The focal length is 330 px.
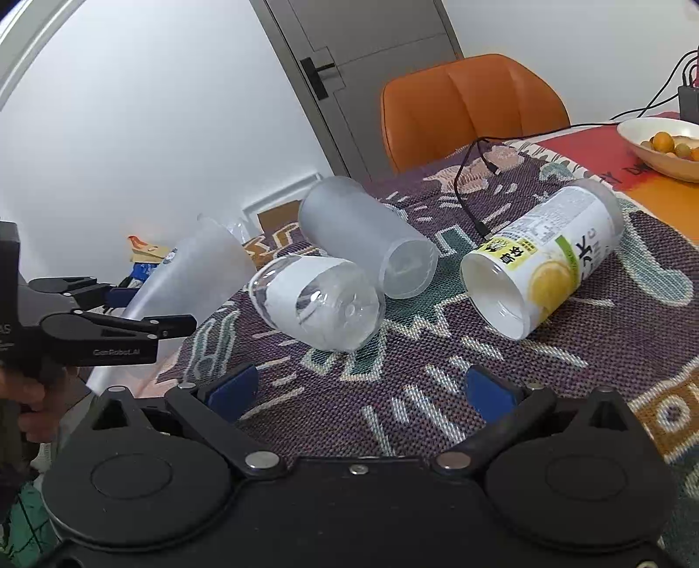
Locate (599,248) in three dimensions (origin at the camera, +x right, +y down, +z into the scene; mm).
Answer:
(156, -27, 168)

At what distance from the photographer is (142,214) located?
62.54 inches

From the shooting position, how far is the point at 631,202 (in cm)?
20.3

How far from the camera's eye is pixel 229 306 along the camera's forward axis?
38.2 cm

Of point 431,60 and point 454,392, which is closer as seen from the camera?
point 454,392

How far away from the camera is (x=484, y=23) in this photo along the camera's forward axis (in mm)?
968

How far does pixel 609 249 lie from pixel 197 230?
1.040 ft

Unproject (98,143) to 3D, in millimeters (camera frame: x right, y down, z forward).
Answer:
(-1506, -857, 1292)

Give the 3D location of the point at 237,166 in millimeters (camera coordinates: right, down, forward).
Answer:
(-641, -658, 1560)

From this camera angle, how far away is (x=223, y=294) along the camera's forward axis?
26.1 centimetres

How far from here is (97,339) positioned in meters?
0.155

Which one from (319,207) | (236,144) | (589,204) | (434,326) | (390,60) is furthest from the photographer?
(236,144)

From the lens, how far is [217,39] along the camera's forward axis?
45.75 inches

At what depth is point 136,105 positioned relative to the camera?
1.250 meters

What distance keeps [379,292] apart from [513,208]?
0.602 ft

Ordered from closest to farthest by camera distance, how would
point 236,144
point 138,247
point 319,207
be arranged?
point 319,207 → point 236,144 → point 138,247

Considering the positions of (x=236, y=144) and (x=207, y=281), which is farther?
(x=236, y=144)

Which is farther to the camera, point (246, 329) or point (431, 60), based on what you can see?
point (431, 60)

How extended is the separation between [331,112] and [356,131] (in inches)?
6.38

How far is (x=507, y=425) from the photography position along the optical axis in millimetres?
68

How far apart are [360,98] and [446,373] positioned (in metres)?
1.597

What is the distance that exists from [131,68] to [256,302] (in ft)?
6.126

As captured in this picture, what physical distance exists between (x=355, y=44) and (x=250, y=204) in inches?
40.13
